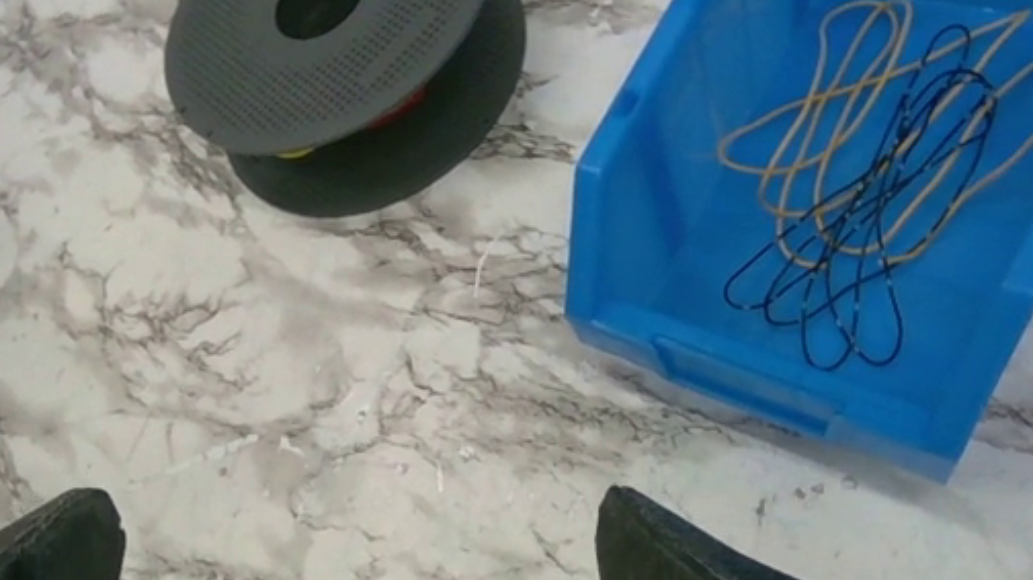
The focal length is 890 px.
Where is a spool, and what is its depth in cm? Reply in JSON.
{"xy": [347, 27], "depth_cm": 46.5}
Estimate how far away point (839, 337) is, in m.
0.372
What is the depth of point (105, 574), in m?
0.141
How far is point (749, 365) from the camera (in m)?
0.333
